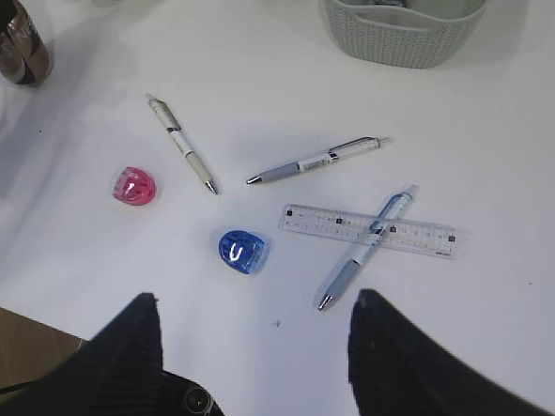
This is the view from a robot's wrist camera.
Operator: how much further does the gripper need to advance to be level with the sage-green basket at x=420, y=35
A. 17 cm B. 48 cm C. 24 cm D. 34 cm
Robot: D.
Operator: What is the current distance between the fingertips and the grey pen at x=395, y=207?
A. 5 cm B. 18 cm C. 9 cm D. 34 cm
Robot: D.
Operator: From fingertips to the ruler, what's the distance?
A. 34 cm B. 13 cm C. 21 cm
Robot: A.
Operator: teleop check: sideways distance from claw to the sage-green basket?
A. 16 cm left B. 16 cm right
Robot: B.
